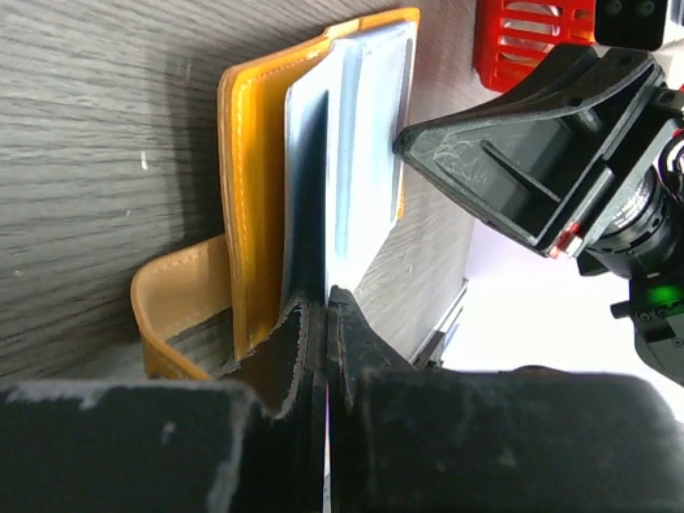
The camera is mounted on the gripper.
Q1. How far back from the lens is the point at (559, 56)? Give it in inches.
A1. 10.0 in, roughly.

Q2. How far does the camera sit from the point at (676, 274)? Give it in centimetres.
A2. It's 30.6 cm away.

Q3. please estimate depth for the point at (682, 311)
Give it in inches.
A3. Around 11.5 in.

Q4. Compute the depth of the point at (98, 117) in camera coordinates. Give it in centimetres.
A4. Approximately 9.1 cm.

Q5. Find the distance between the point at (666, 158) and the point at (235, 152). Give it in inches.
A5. Approximately 9.9 in.

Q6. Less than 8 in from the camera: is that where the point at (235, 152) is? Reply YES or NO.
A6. YES

